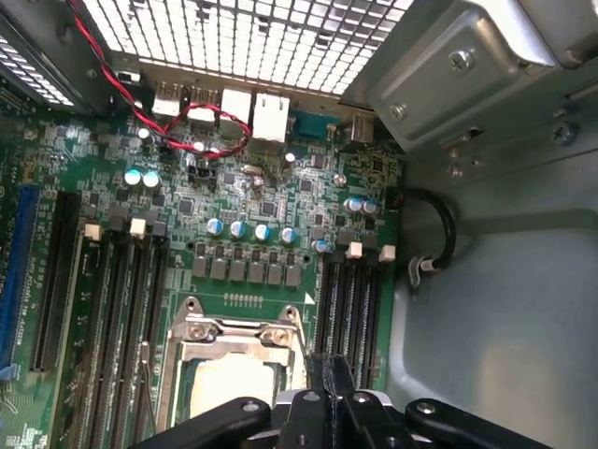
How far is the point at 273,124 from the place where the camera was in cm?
19.0

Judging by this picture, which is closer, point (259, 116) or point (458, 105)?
point (458, 105)

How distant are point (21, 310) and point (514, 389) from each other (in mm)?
231

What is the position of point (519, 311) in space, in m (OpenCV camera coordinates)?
(0.085, 0.032, 0.140)

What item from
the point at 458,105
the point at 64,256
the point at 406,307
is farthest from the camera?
the point at 406,307

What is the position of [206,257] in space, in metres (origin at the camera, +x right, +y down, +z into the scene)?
(-0.051, 0.016, 0.207)

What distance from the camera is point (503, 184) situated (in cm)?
15.1

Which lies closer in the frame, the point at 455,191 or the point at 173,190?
the point at 455,191

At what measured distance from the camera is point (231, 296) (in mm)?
209

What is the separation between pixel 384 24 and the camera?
13.0 centimetres

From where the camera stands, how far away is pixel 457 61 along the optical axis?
118 mm

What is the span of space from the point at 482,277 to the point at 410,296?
0.211 ft

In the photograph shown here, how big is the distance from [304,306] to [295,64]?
13.1 centimetres

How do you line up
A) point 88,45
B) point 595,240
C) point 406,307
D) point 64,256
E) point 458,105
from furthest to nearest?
1. point 406,307
2. point 64,256
3. point 88,45
4. point 458,105
5. point 595,240

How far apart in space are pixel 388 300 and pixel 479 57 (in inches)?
5.99

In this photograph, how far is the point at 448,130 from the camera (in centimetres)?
15.0

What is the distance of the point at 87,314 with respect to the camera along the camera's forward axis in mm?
184

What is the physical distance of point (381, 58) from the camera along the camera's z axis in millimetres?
151

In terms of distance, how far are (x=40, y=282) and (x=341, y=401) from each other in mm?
171

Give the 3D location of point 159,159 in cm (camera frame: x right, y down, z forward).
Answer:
(-7.8, -3.9, 20.6)

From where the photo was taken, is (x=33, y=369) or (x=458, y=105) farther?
(x=33, y=369)

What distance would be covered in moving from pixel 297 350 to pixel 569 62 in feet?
0.584

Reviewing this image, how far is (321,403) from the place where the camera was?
10.1 centimetres
